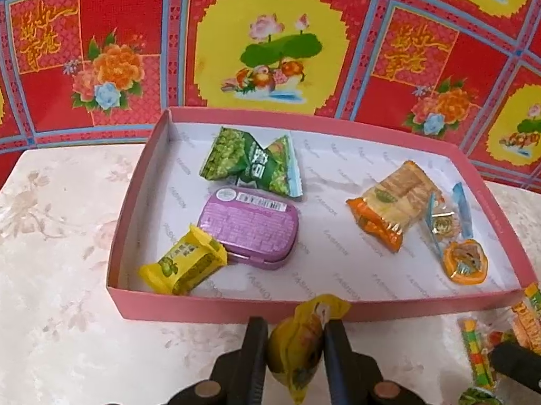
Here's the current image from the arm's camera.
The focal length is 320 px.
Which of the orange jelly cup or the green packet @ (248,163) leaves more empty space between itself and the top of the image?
The orange jelly cup.
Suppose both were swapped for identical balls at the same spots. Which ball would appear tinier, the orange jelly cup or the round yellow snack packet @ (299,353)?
The orange jelly cup.
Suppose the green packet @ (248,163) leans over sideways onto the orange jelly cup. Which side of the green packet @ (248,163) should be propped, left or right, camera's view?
Right.
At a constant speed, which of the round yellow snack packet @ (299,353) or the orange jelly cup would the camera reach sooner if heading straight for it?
The round yellow snack packet.
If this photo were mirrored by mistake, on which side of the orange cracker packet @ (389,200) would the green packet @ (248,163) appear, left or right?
Right.
